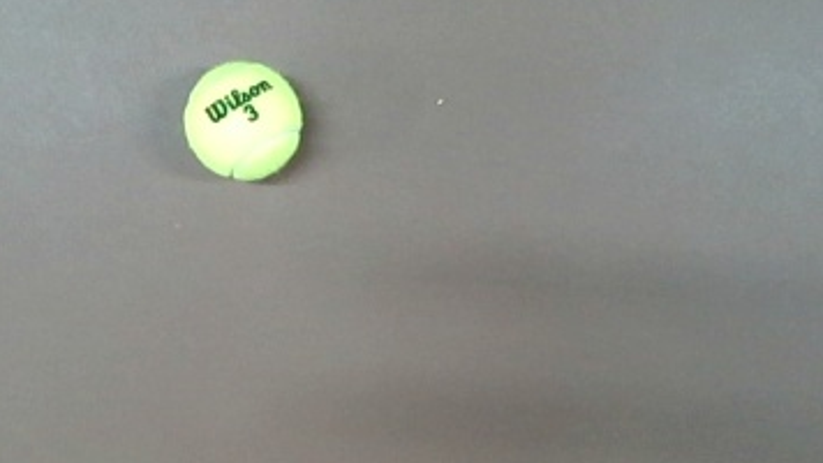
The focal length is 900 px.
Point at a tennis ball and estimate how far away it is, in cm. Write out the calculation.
Position in the image: (243, 119)
Edges: (183, 121), (304, 121)
Size in pixels = 304 - 183 = 121 px
Physical size ~ 6.9 cm
Distance = focal length * physical size / size in pixels = 900 * 6.9 / 121 = 51.3 cm
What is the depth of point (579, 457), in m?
0.613
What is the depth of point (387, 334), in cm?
59.2
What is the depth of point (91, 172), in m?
0.566
